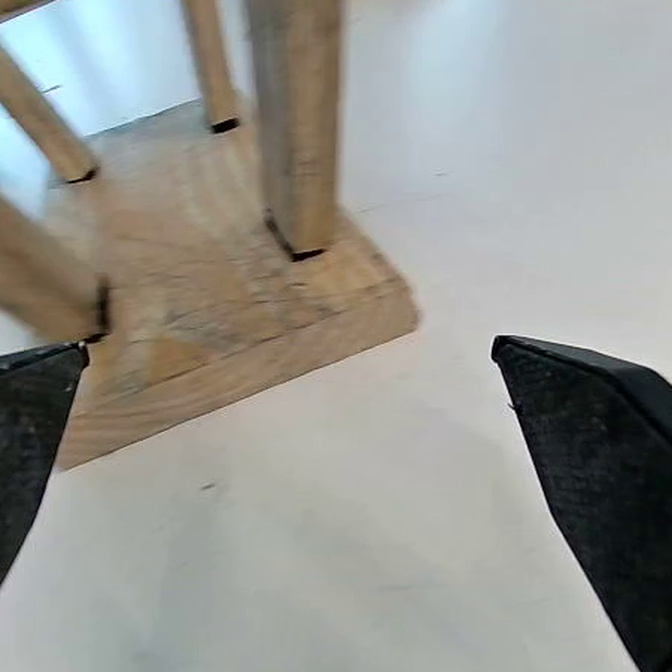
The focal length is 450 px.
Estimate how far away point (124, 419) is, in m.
0.155
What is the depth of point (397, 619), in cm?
11.2
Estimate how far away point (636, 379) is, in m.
0.064
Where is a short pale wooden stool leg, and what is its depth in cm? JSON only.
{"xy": [67, 164], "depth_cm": 25.5}
